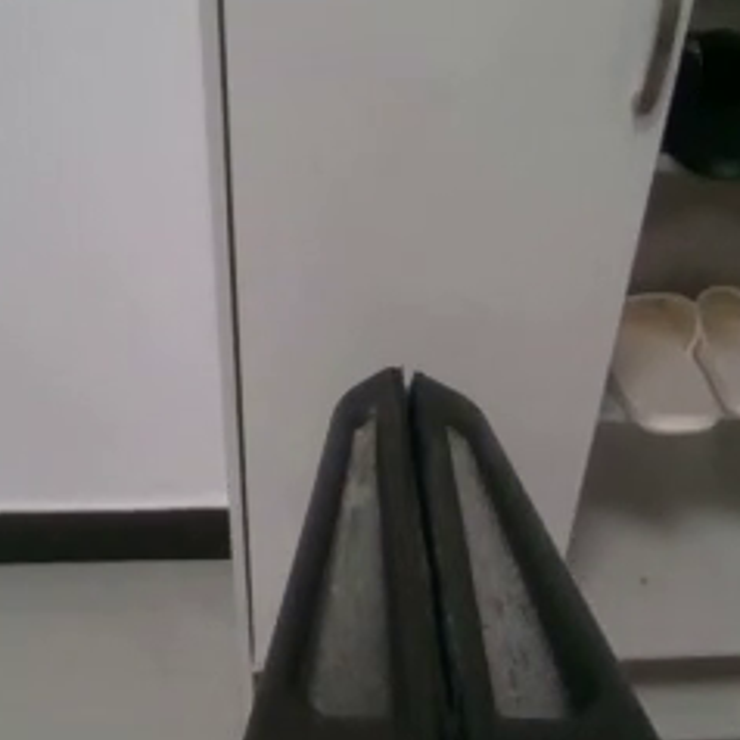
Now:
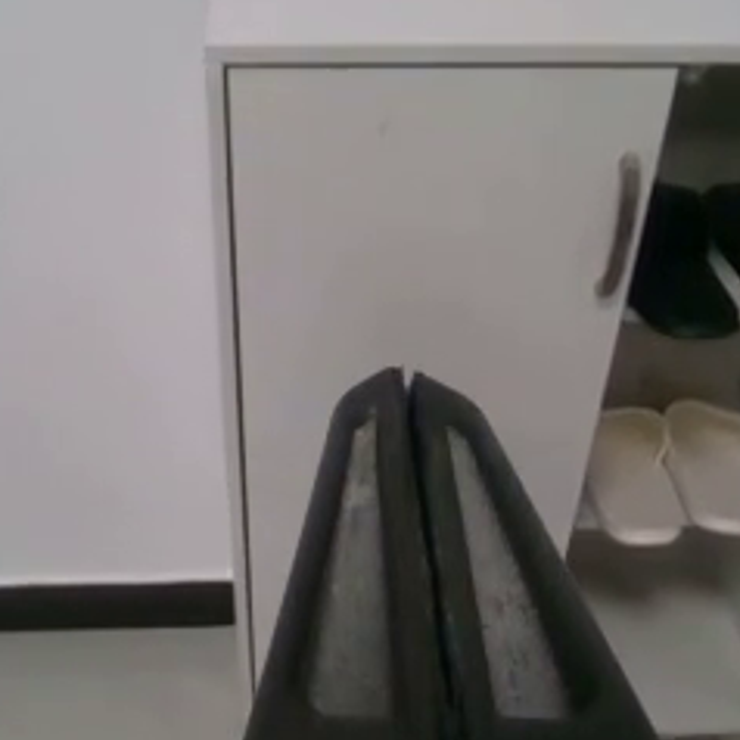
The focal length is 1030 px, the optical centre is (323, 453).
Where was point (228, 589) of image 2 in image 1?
[223, 517]
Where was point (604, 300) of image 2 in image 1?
[641, 121]
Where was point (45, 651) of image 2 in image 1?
[27, 584]
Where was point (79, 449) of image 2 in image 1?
[62, 356]
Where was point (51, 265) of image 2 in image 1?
[29, 142]
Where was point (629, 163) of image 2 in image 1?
out of view
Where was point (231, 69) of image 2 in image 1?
out of view
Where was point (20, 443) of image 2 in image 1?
out of view
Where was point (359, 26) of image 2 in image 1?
out of view
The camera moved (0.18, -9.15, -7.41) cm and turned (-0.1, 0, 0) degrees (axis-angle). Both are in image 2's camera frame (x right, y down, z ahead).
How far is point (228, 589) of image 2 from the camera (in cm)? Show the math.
In image 1: (223, 517)
Lens distortion: small
With the camera's turn undone = (223, 517) rotated by (0.1, 0, 0) degrees = (223, 515)
Parallax in y = 515 - 589 = -74 px
Pixels from centre = 515 - 453 = 62 px
Depth = (focal length × move down - pixels from centre × move ahead) / parallax = (1030 × (-9.15) - 62 × (-7.41)) / (-74) = (-9424.5 - (-459.42)) / (-74) = -8965.08 / (-74) = 121.1 cm
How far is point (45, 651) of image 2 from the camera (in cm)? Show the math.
In image 1: (27, 584)
Lens distortion: small
With the camera's turn undone = (27, 584) rotated by (0.1, 0, 0) degrees = (27, 582)
Parallax in y = 582 - 651 = -69 px
Pixels from centre = 582 - 453 = 129 px
Depth = (focal length × move down - pixels from centre × move ahead) / parallax = (1030 × (-9.15) - 129 × (-7.41)) / (-69) = (-9424.5 - (-955.89)) / (-69) = -8468.61 / (-69) = 122.7 cm
